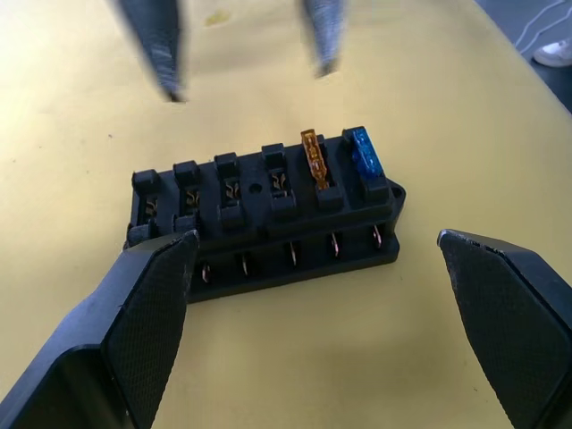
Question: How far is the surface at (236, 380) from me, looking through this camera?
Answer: 4.5in

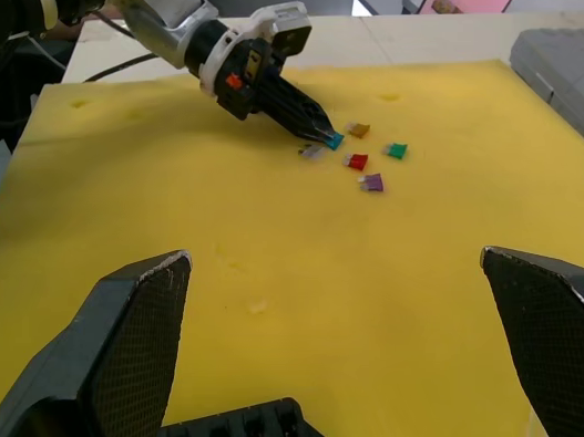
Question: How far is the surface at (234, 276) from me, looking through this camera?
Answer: 11.3in

